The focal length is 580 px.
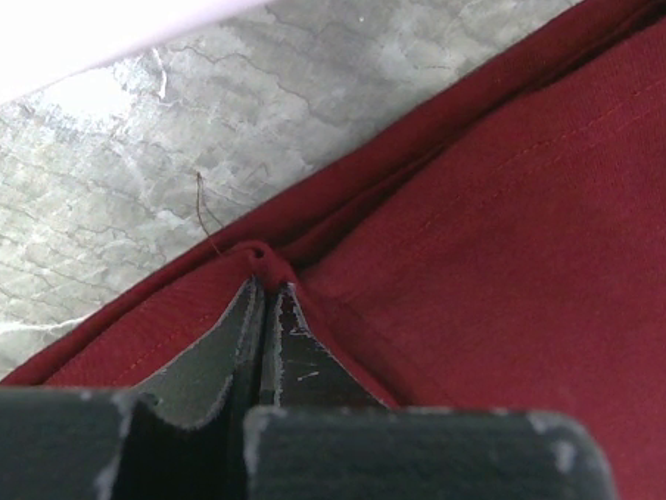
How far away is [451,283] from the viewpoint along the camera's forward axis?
6.65 inches

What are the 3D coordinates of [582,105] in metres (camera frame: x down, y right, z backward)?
(-0.035, 0.060, -0.142)

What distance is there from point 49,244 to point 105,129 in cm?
3.7

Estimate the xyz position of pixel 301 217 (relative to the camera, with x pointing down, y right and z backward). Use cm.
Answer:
(-0.9, -0.9, -15.3)

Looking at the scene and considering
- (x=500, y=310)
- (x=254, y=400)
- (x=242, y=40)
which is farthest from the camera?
(x=500, y=310)

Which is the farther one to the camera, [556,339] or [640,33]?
[556,339]

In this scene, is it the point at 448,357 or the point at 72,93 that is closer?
the point at 72,93

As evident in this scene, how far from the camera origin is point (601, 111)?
5.65 inches

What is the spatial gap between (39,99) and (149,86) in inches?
1.02

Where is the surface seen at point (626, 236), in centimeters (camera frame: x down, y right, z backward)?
(-0.4, 8.3, -16.8)

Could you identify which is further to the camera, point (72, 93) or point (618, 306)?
point (618, 306)

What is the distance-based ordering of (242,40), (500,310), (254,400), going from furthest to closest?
1. (500,310)
2. (242,40)
3. (254,400)

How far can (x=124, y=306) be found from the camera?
0.524 feet

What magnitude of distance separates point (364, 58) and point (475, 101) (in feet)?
0.097

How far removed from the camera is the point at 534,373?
0.642ft

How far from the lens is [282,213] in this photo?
152 millimetres

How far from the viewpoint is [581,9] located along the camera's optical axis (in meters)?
0.136

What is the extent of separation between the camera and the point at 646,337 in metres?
0.194

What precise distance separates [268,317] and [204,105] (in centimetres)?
5.5

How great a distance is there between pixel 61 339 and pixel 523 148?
13.9 centimetres

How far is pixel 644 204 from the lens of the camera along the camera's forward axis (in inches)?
6.37

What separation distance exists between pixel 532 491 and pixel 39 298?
15.7 centimetres

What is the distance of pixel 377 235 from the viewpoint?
0.504 ft
